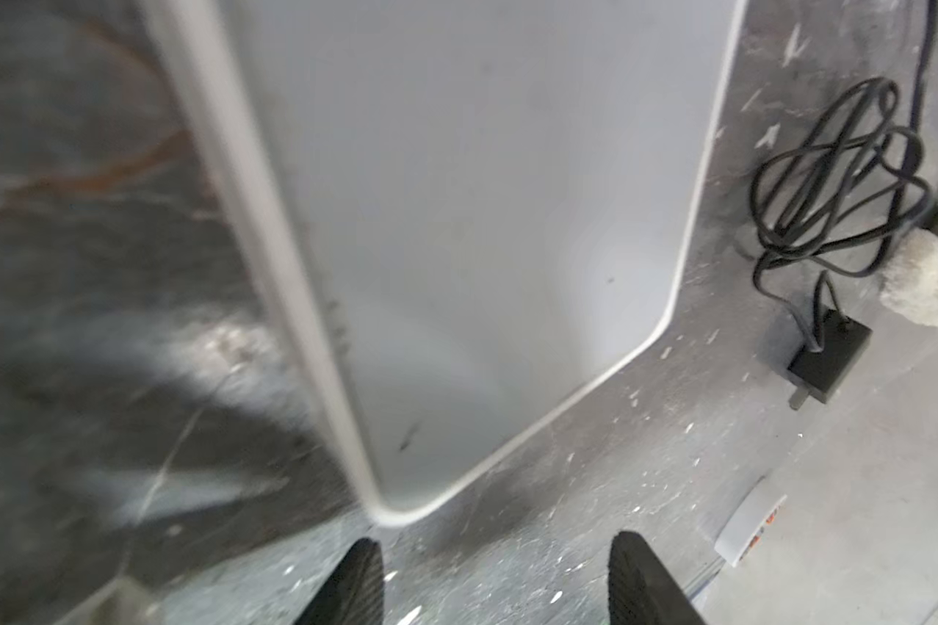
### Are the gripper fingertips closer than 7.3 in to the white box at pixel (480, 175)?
Yes.

